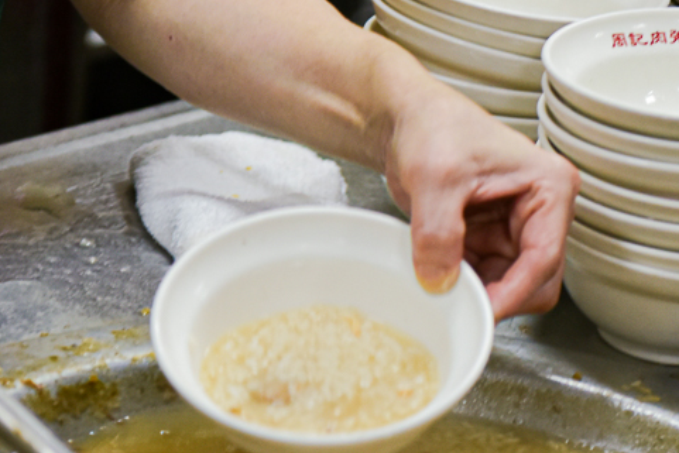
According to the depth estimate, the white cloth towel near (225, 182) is 115.9 cm from the camera.
